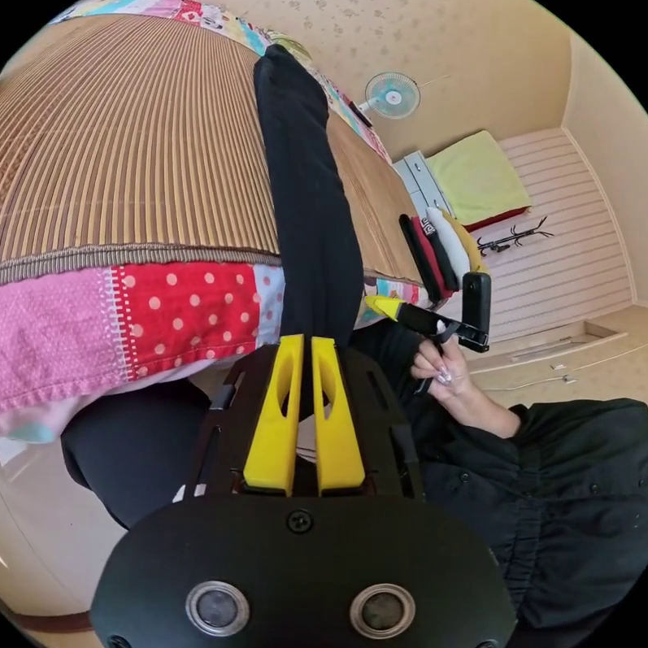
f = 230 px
Is it the case that the spot at column 476, row 184 is closer to the camera than the spot at column 254, row 225?
Answer: No
I want to know how far the spot at column 499, row 328 is from the camera. Report lengths in cm. No need to be exact.
Answer: The camera is 226 centimetres from the spot at column 499, row 328.
the spot at column 218, row 228 or the spot at column 123, row 332 nearer to camera
Answer: The spot at column 123, row 332 is in front.
